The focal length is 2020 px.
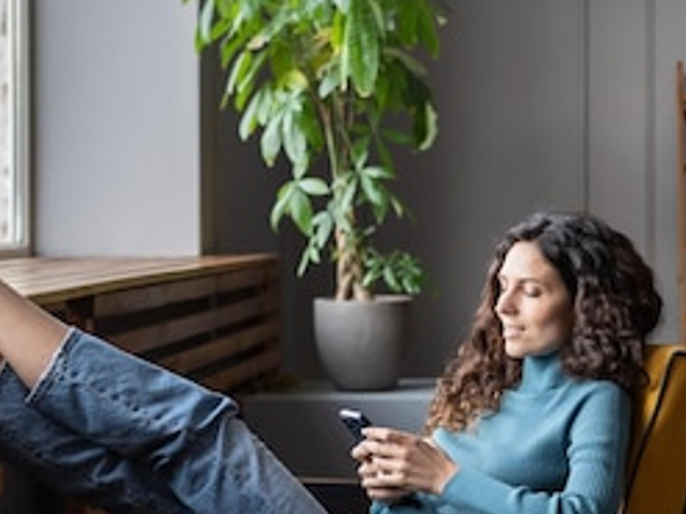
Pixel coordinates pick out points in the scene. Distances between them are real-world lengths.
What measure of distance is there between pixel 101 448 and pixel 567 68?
17.0 feet

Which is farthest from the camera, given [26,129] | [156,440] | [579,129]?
[579,129]

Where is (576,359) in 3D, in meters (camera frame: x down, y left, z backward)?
(0.16, -0.36, -3.14)

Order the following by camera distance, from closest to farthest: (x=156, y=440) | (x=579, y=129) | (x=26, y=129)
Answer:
(x=156, y=440)
(x=26, y=129)
(x=579, y=129)

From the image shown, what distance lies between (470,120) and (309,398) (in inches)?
106

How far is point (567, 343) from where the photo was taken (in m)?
3.19

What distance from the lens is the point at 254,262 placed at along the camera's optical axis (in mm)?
5728

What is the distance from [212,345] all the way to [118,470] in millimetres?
2082

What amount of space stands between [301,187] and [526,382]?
8.24 feet

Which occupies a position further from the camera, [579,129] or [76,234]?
[579,129]

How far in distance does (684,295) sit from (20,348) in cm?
491

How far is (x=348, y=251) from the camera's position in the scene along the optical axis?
578cm

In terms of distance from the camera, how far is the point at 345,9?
17.3 ft

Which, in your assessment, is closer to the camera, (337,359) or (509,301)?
(509,301)

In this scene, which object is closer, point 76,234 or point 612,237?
point 612,237

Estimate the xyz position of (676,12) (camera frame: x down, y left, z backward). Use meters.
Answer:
(-0.95, -1.29, -7.80)

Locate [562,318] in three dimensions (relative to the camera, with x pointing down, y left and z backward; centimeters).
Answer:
(10, -35, -321)

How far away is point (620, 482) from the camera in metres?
3.03

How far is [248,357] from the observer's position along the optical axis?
5.68m

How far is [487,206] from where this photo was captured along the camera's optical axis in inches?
310

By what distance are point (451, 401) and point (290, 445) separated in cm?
210

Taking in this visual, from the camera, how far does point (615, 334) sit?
3.14m

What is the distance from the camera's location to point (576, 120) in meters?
7.87
